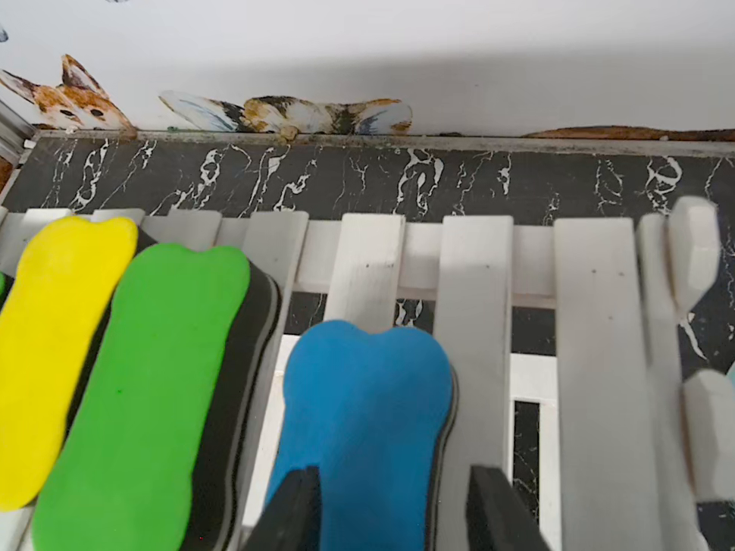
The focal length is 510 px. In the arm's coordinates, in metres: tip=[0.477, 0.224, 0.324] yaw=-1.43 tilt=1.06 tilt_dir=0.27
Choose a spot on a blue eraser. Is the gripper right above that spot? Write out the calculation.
Blue eraser: pixel (368, 387)
Going straight down, the gripper lands at: (400, 494)
Gap right in the picture: about -0.007 m
Gap up in the picture: about 0.018 m
Picture right, in the arm's axes = (cos(yaw), sin(yaw)) = (cos(-1.43), sin(-1.43)) = (0.140, -0.990)
Picture up, in the arm's axes = (-sin(yaw), cos(yaw)) = (0.990, 0.140)
Move = gap right * picture right + gap up * picture up = -0.007 * (0.140, -0.990) + 0.018 * (0.990, 0.140) = (0.017, 0.009) m
Goal = tip + move = (0.477, 0.224) + (0.017, 0.009) = (0.494, 0.233) m
Distance to move = sqrt(0.017^2 + 0.009^2) = 0.019 m
Lined up (within 0.02 m)? 0.019 < 0.02, so yes
